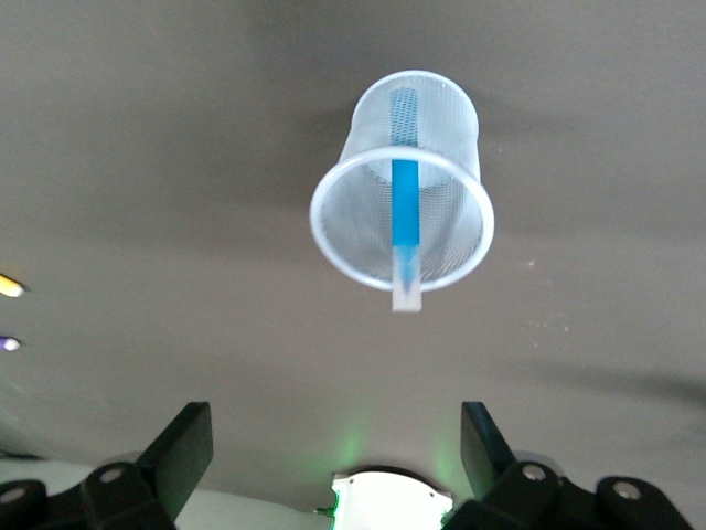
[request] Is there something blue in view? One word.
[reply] Yes
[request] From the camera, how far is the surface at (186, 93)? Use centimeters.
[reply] 29.1 centimeters
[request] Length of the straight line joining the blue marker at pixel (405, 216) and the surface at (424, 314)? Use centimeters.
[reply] 18.9 centimeters
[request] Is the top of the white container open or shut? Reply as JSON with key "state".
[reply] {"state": "open"}
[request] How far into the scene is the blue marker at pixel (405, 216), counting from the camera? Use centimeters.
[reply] 22.8 centimeters
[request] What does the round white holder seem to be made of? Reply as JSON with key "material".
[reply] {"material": "mesh"}
